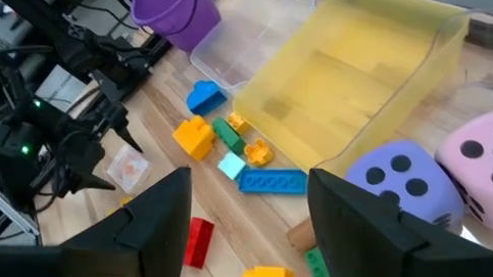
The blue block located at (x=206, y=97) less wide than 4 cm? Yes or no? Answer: no
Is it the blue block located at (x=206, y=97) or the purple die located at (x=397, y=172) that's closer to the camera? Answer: The closer one is the purple die.
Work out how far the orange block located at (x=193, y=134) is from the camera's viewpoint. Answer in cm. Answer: 55.3 cm or so.
